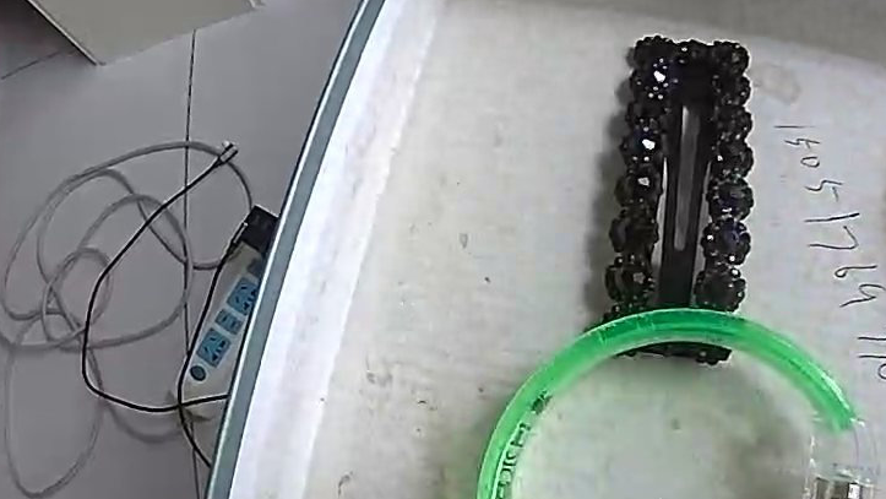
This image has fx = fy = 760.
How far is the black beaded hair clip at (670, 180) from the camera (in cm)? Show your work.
Actual span ≈ 2.9 cm
Endpoints: (621, 176), (751, 187)
Span in the image = √((751 − 621)² + (187 − 176)²) = 130 px
Depth = focal length × actual span / span in the image = 760 × 2.9 / 130 = 17.0 cm
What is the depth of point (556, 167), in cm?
17.3
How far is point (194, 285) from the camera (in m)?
0.812
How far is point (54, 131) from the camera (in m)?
0.897
